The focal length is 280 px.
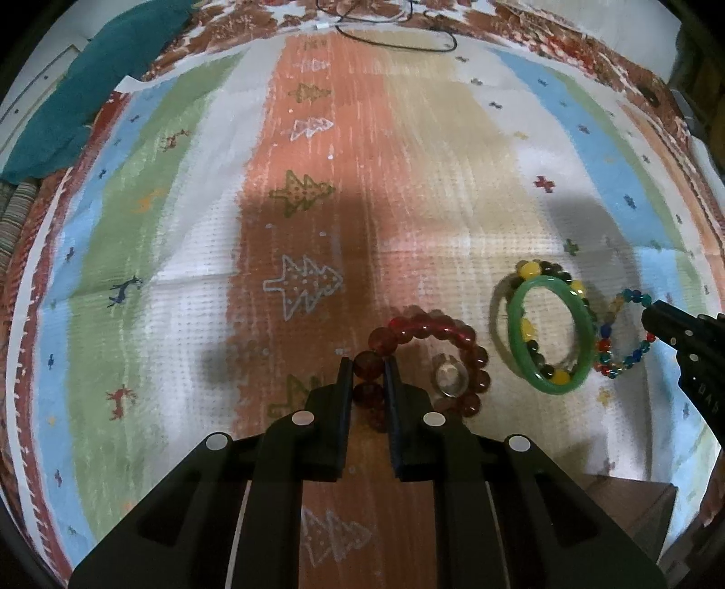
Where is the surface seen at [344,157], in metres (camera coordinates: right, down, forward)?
(-0.016, -0.101, 0.180)

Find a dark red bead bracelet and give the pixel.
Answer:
(434, 333)

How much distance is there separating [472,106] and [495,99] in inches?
1.79

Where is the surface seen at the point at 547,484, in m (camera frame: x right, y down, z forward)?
(0.045, 0.046, 0.047)

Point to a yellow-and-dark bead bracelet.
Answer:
[530, 270]

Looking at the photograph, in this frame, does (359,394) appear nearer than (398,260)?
Yes

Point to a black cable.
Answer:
[403,47]

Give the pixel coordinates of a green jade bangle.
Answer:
(550, 335)

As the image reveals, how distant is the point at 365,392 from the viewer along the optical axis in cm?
11.4

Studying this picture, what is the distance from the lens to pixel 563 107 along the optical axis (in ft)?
0.777

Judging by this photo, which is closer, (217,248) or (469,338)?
(469,338)

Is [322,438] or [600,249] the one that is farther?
[600,249]

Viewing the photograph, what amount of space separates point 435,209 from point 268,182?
11.4 cm

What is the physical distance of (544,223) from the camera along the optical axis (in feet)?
0.557

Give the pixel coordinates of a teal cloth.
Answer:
[91,94]

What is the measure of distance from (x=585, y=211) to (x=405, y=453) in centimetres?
23.8

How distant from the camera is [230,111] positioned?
203mm

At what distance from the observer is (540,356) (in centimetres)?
13.7

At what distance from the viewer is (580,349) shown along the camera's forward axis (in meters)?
0.142

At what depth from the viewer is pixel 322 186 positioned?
171 mm

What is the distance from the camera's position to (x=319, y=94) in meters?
0.208

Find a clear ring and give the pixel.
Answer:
(449, 379)

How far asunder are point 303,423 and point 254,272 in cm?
10.3
